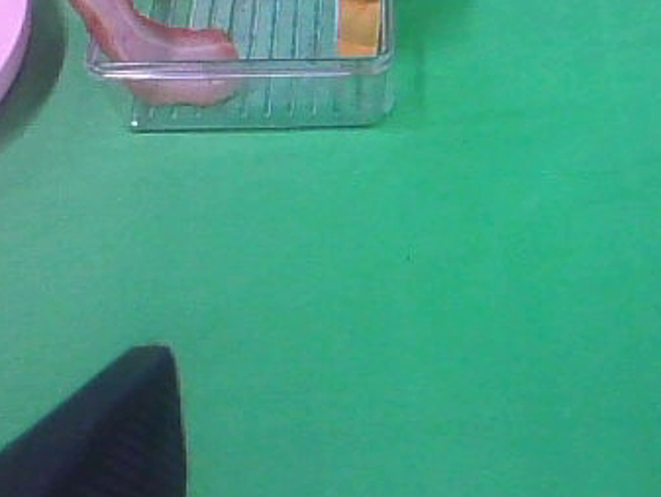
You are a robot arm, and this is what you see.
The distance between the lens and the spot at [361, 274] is 16.2 in.
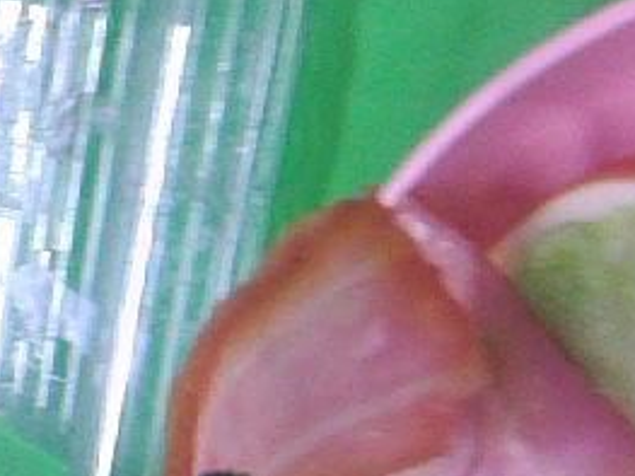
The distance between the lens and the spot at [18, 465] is 12.6 in.
